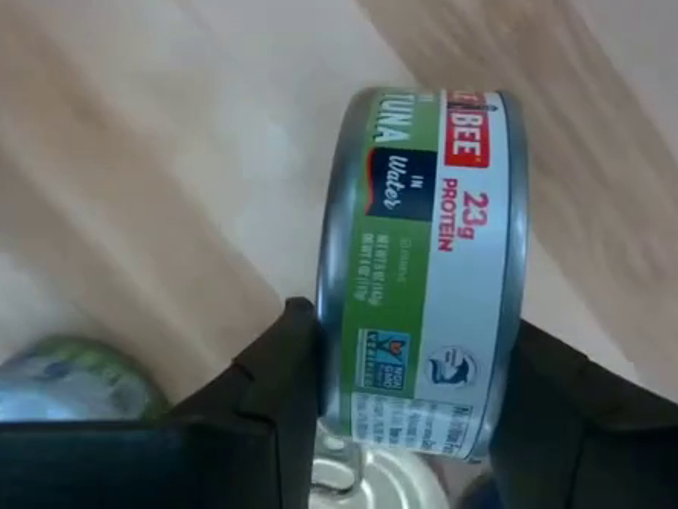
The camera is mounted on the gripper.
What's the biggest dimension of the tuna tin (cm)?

6.7 centimetres

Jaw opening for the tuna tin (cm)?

3.3 centimetres

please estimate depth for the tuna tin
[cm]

7.8 centimetres

